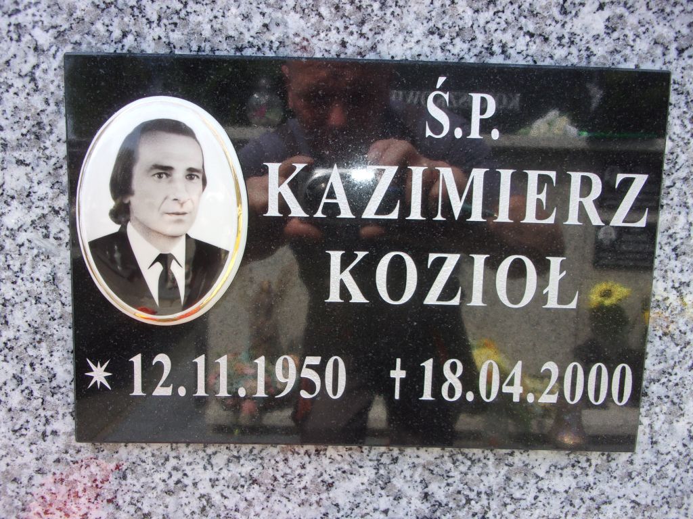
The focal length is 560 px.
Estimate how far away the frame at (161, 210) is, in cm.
28.2
